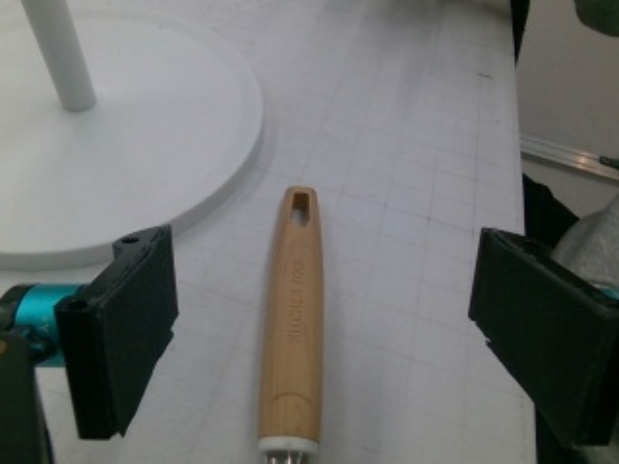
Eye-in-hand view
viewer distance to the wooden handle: 15.1 centimeters
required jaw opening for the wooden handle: 2.1 centimeters
